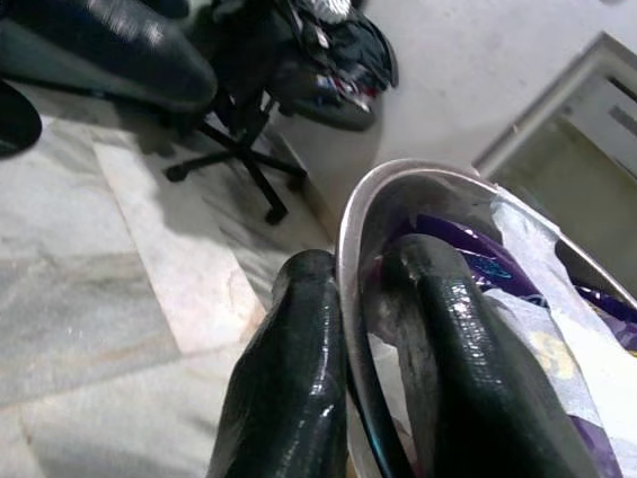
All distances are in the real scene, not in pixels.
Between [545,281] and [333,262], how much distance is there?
3.20 inches

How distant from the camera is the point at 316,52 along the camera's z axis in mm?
1204

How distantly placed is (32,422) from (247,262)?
674 millimetres

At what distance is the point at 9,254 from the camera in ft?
3.05

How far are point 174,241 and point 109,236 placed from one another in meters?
0.17

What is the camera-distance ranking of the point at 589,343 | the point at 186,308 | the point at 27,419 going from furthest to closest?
1. the point at 186,308
2. the point at 27,419
3. the point at 589,343

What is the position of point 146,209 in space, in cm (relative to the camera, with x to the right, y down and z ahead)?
(-47.3, -8.2, 124.3)

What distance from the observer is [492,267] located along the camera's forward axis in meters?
0.13

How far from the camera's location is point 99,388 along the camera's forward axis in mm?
855

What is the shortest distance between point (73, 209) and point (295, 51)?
0.68 meters

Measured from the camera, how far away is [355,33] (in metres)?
1.33

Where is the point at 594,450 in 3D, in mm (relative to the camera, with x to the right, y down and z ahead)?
(52, 40, 85)

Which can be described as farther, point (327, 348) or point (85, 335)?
point (85, 335)

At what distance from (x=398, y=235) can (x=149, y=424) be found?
0.87 metres

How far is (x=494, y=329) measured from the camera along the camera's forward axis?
6.5 cm

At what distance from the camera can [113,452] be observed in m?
0.80

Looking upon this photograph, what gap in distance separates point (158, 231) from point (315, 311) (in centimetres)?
122.3

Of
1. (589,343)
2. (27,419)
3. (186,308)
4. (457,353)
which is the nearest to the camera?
(457,353)

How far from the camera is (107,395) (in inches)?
33.67

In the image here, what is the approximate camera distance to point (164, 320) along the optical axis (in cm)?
102.8

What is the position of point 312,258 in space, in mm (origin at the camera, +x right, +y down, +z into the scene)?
(-1, 4, 87)

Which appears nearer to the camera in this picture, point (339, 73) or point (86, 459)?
point (86, 459)

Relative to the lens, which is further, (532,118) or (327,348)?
(532,118)
